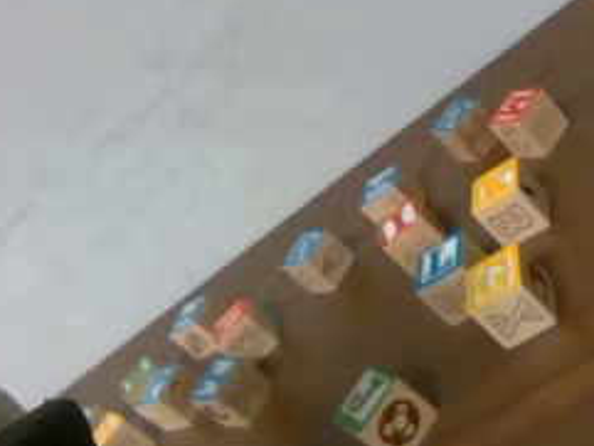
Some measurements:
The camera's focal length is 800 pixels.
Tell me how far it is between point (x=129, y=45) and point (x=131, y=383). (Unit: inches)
9.5 in
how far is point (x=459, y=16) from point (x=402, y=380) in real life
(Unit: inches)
12.2 in
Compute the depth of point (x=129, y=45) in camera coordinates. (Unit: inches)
24.2 in
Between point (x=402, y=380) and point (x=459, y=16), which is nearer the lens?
Point (x=402, y=380)
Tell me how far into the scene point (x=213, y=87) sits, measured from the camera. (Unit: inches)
24.7 in
